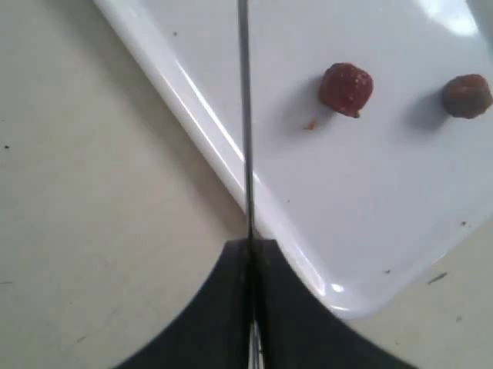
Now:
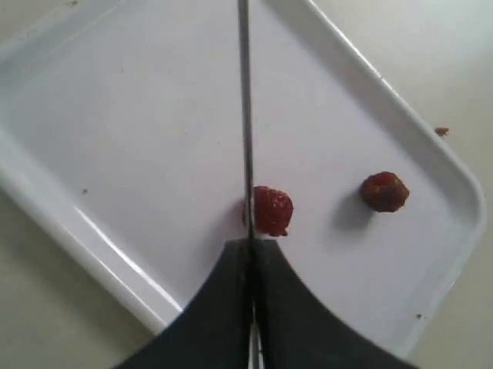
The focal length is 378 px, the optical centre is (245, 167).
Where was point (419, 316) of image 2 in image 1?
[464, 223]
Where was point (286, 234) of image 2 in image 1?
[358, 116]
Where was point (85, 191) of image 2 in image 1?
[175, 33]
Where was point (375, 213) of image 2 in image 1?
[450, 117]
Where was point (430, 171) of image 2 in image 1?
out of view
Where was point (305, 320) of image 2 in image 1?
on the gripper
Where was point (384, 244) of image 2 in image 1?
[449, 150]
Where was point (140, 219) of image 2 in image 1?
[224, 74]
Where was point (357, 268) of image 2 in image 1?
[417, 166]
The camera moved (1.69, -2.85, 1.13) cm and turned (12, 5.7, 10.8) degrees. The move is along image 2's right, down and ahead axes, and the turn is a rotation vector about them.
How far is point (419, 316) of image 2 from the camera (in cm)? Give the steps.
In image 1: (464, 223)
Lens distortion: small
Corrected for the turn = (464, 223) rotated by (-12, -5.7, -10.8) degrees = (438, 263)
Parallax in y = 263 − 316 = -53 px
Pixels from centre = 263 − 167 = 96 px
Depth = (focal length × move down − pixels from centre × move ahead) / parallax = (378 × (-2.85) − 96 × 1.13) / (-53) = (-1077.3 − 108.48) / (-53) = -1185.78 / (-53) = 22.4 cm
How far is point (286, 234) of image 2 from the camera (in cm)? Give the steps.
In image 1: (358, 116)
Lens distortion: small
Corrected for the turn = (358, 116) rotated by (-12, -5.7, -10.8) degrees = (313, 179)
Parallax in y = 179 − 234 = -55 px
Pixels from centre = 179 − 167 = 12 px
Depth = (focal length × move down − pixels from centre × move ahead) / parallax = (378 × (-2.85) − 12 × 1.13) / (-55) = (-1077.3 − 13.56) / (-55) = -1090.86 / (-55) = 19.8 cm
